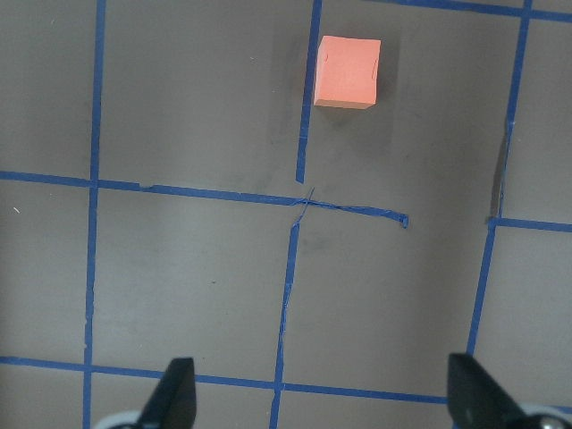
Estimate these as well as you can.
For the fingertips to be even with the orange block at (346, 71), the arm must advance 28.2 cm.
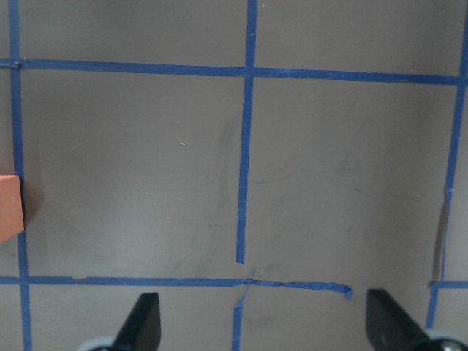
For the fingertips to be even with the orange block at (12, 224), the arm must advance 19.4 cm.
